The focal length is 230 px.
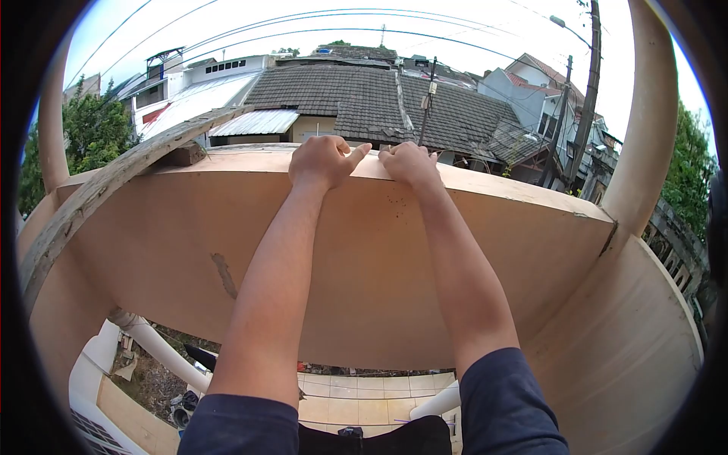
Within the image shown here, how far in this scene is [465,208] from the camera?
441 mm

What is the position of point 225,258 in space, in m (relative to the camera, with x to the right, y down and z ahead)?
(-0.376, 0.077, 0.509)

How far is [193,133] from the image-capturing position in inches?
16.95

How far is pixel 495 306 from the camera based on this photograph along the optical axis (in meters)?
0.247

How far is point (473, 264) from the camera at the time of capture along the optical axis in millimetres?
280

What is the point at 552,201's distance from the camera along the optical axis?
469 mm

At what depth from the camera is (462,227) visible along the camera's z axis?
31.3cm

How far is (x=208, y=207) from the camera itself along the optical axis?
42.3 centimetres

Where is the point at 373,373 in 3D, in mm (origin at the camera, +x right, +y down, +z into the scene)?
(23, 2424, 3342)

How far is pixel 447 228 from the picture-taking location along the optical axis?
31.2cm

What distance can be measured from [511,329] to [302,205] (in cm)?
31.9

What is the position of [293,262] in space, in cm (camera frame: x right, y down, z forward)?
(-8.6, 3.7, 24.2)

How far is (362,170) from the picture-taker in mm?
403
